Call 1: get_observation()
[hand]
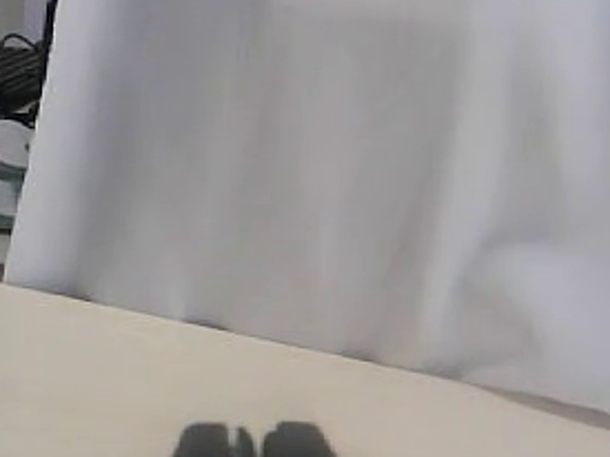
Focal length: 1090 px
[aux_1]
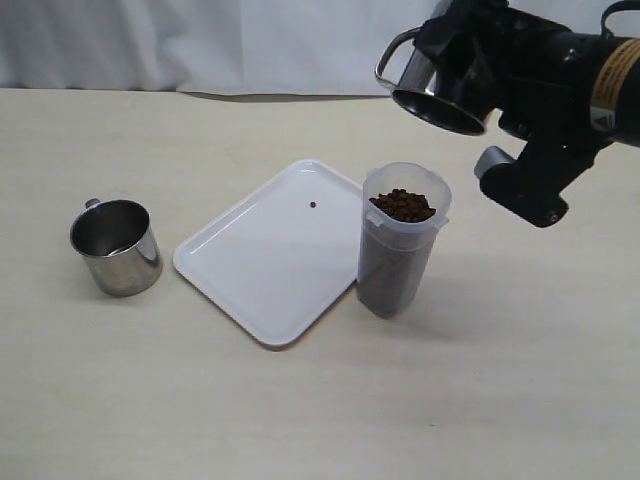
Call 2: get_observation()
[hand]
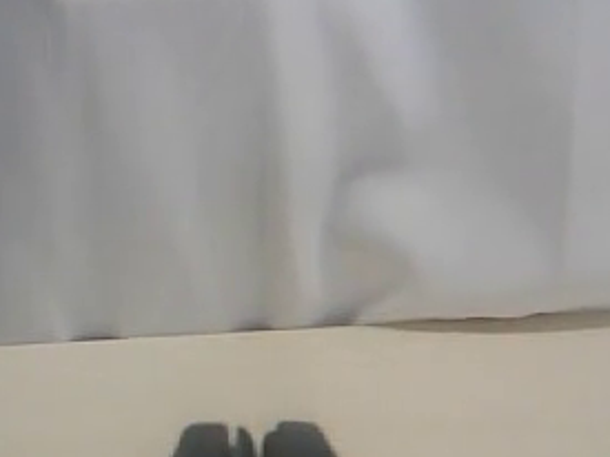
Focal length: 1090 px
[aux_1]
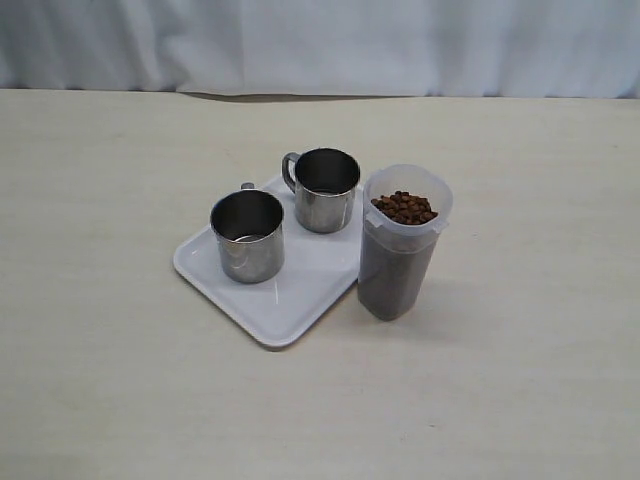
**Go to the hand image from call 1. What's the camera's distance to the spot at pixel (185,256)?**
742 mm.

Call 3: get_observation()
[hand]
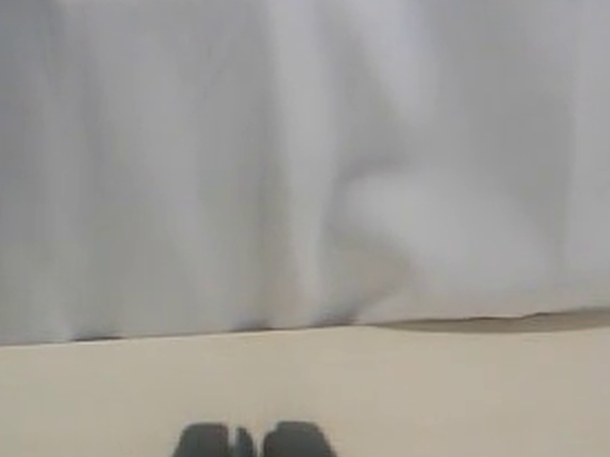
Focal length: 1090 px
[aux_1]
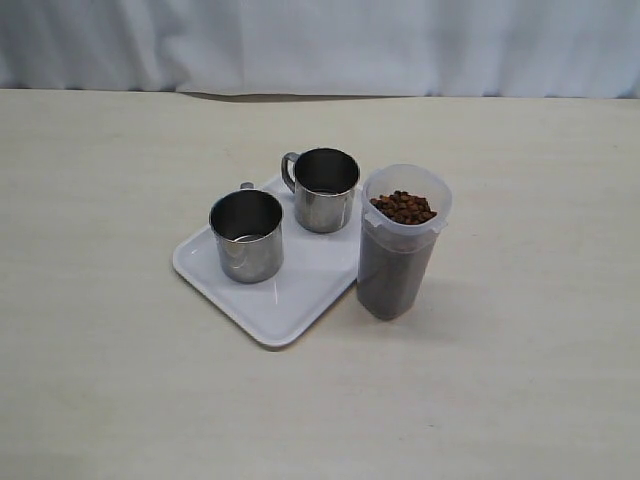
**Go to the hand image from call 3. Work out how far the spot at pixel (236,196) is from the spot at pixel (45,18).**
162 mm.

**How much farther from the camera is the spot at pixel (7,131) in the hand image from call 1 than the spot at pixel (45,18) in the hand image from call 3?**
443 mm.

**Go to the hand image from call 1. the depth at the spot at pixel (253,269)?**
733 mm.

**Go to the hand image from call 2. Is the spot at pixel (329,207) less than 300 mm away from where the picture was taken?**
No.

